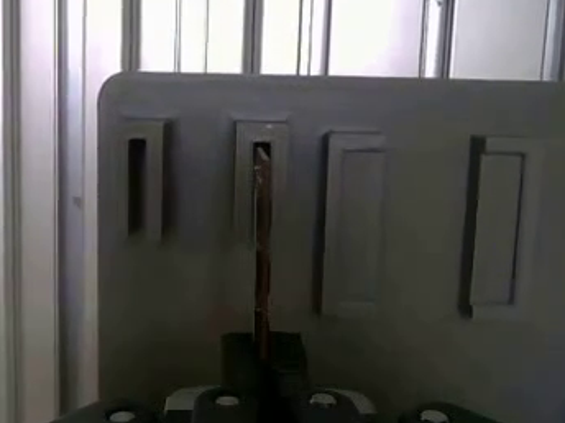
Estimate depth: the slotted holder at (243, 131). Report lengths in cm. 19.4 centimeters from the camera.
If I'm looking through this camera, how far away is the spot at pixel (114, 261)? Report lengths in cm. 20.9 centimeters, roughly.
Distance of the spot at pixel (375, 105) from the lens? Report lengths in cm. I'd estimate 20.7 centimeters.
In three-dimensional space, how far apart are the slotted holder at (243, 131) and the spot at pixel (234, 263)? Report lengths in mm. That's roughly 45 millimeters.
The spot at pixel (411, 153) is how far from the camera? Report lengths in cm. About 21.0 centimeters from the camera.
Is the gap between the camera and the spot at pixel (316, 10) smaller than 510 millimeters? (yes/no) yes
